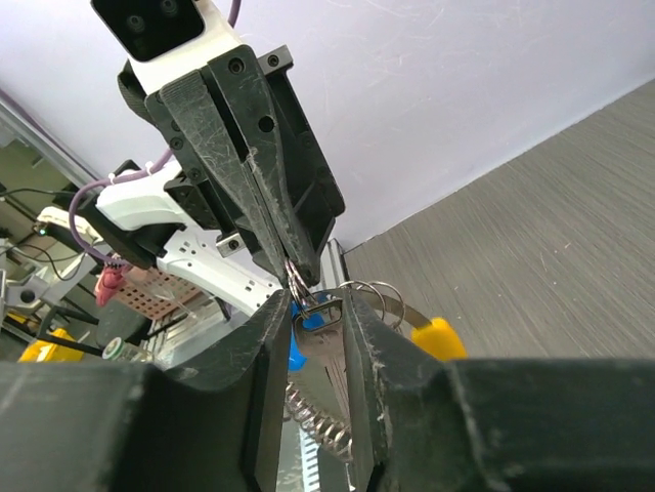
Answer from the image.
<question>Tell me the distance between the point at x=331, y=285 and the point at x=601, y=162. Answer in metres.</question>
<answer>0.503 metres.</answer>
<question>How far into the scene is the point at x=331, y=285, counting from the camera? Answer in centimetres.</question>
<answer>79.9 centimetres.</answer>
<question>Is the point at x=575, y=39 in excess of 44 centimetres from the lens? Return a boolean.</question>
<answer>True</answer>
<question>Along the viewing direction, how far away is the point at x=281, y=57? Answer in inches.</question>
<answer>8.3 inches.</answer>
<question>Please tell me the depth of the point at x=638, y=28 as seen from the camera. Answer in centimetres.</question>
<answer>69.3 centimetres.</answer>
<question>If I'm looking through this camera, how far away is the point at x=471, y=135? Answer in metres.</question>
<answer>0.784 metres.</answer>
